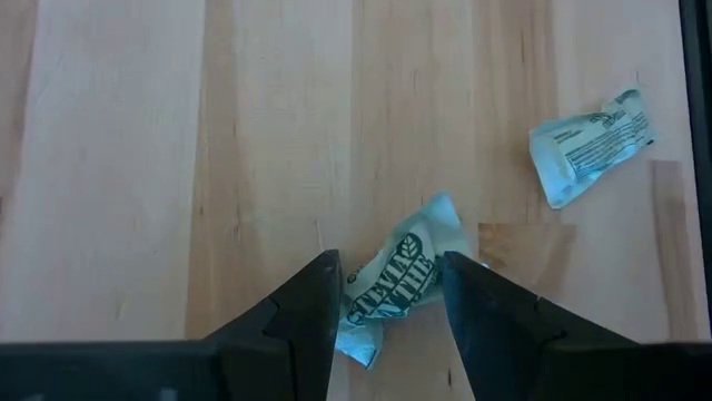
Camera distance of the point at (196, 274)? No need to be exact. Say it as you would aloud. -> Four inches.
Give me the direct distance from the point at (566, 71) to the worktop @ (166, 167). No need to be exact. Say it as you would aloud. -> Five inches.
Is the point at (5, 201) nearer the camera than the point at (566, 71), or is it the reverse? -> The point at (5, 201).
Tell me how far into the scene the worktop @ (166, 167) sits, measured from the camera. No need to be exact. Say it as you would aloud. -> Four inches.
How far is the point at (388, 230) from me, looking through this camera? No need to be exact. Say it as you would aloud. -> Four inches.
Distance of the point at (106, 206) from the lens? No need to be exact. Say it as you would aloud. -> Four inches.
